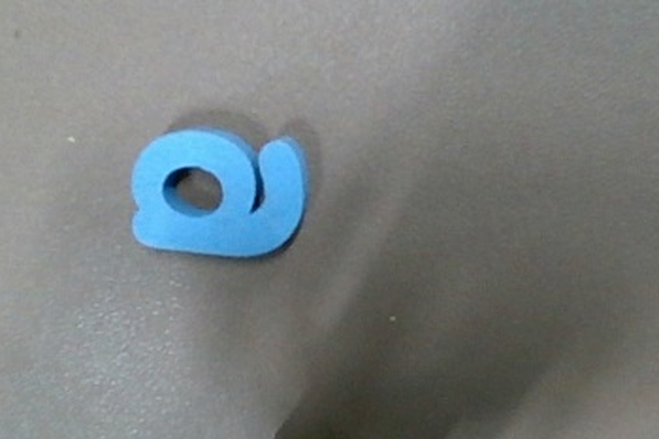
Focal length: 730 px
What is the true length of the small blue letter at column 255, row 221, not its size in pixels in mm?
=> approx. 33 mm
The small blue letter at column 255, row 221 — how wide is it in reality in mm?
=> approx. 23 mm
